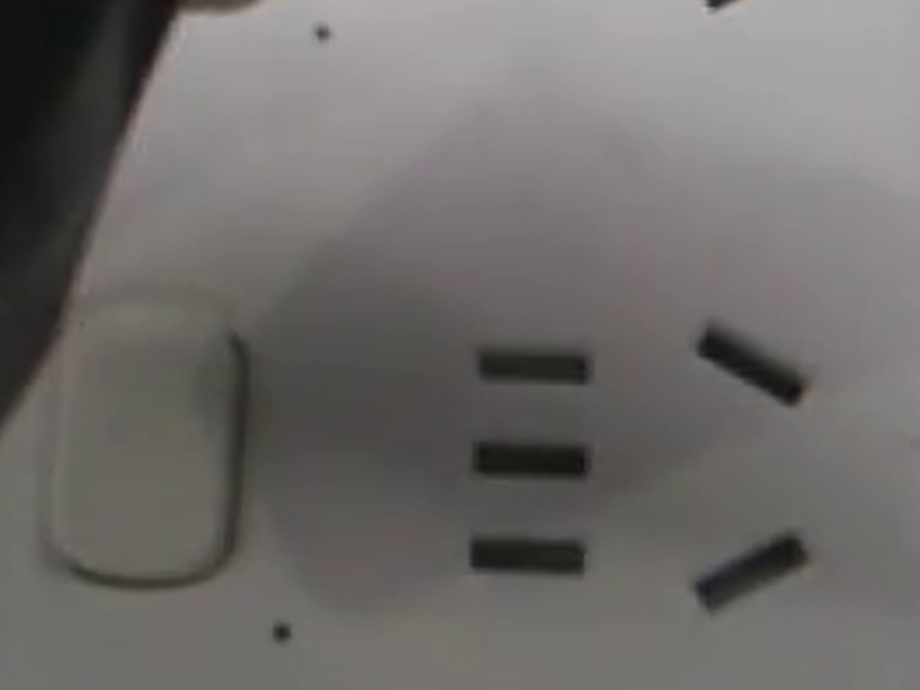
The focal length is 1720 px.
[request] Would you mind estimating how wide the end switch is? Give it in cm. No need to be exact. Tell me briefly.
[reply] Looks like 1 cm.
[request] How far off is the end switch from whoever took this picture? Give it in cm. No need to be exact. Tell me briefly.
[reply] Approximately 10 cm.
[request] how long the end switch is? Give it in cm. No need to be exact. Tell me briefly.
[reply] That's around 2 cm.
